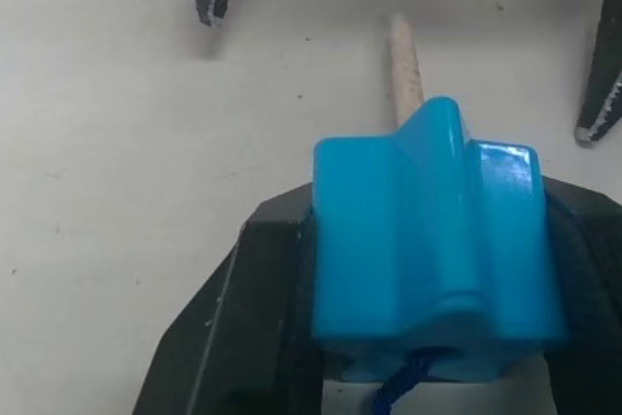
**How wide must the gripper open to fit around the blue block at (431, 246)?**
0.029 m

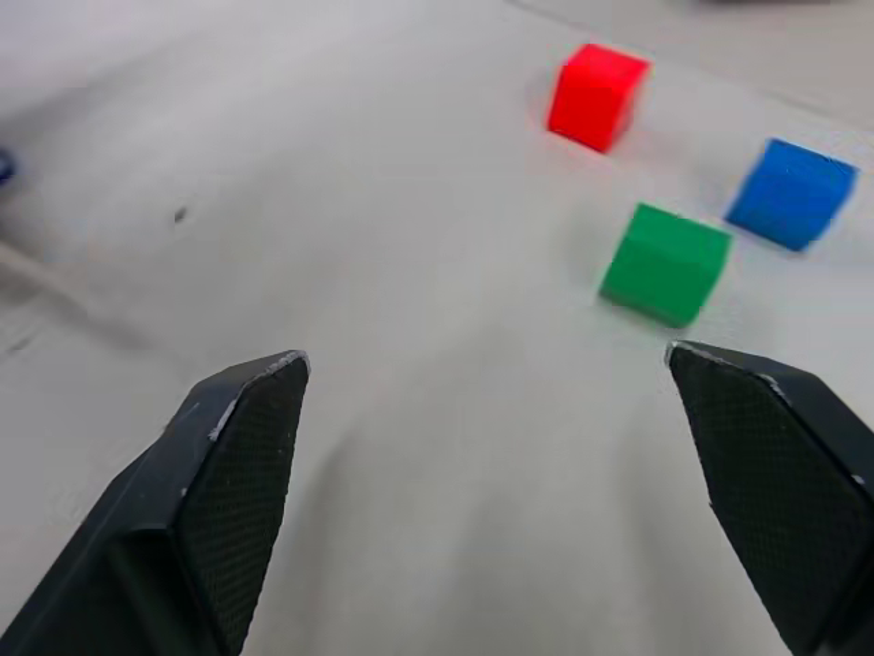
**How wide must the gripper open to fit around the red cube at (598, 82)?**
0.035 m

